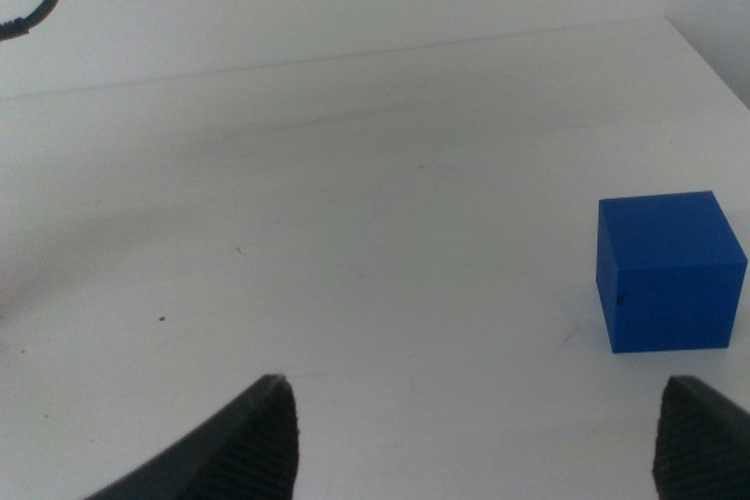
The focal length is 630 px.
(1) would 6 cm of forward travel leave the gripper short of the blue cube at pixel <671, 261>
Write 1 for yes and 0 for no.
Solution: 1
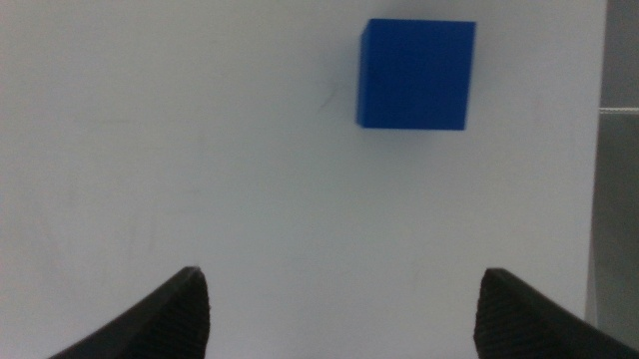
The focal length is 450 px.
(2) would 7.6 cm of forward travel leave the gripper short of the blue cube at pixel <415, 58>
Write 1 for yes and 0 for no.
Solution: 1
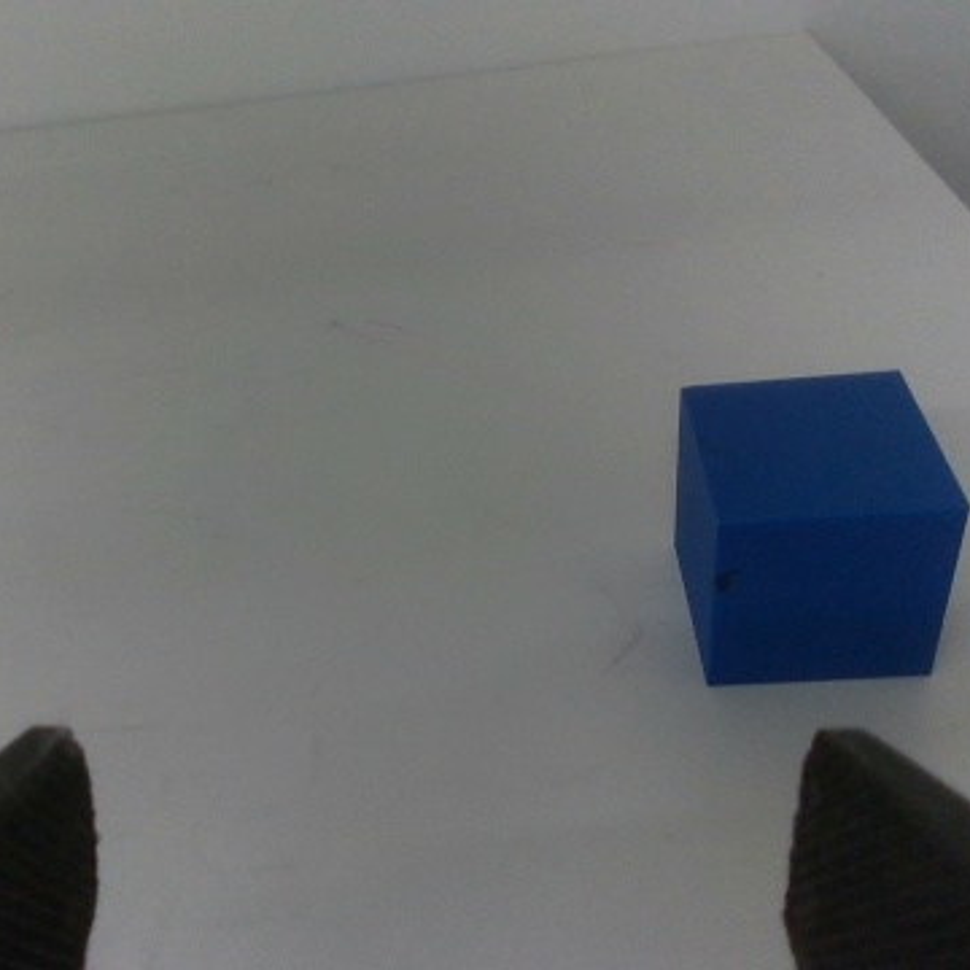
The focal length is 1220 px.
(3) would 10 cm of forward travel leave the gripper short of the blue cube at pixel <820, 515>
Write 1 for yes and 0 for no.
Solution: 1
